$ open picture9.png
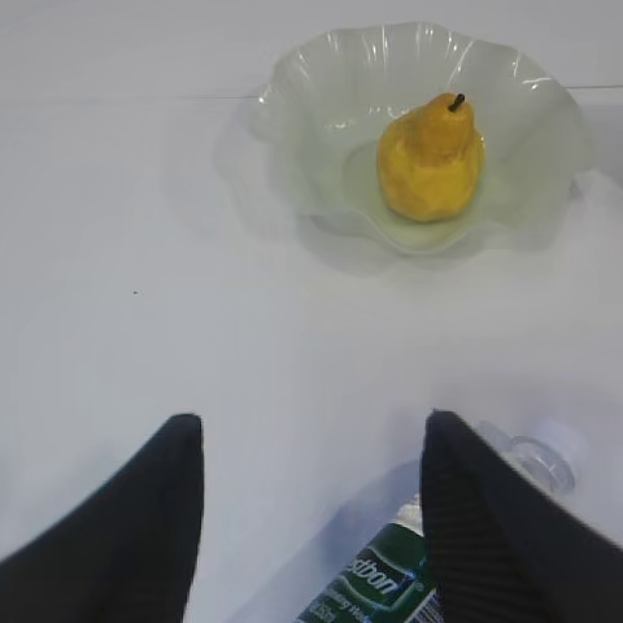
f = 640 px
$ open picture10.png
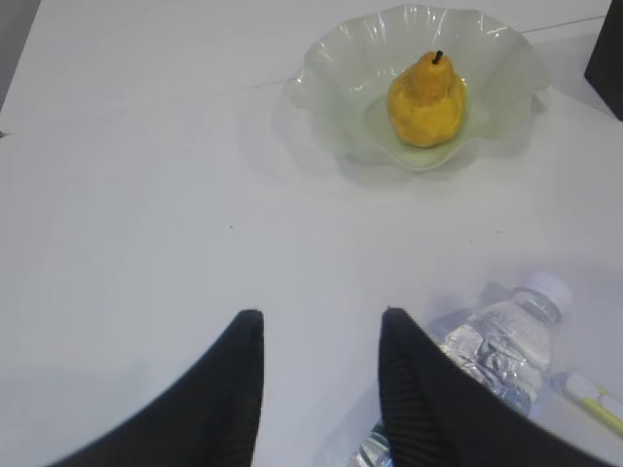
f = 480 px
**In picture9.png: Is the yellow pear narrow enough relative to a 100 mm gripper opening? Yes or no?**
Yes.

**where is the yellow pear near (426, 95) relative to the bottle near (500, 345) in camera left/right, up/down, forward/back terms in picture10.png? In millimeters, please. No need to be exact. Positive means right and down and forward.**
-14, -174, 116

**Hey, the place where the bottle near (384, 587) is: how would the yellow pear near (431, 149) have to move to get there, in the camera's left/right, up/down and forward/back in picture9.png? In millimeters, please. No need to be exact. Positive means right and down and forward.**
-46, 194, -138

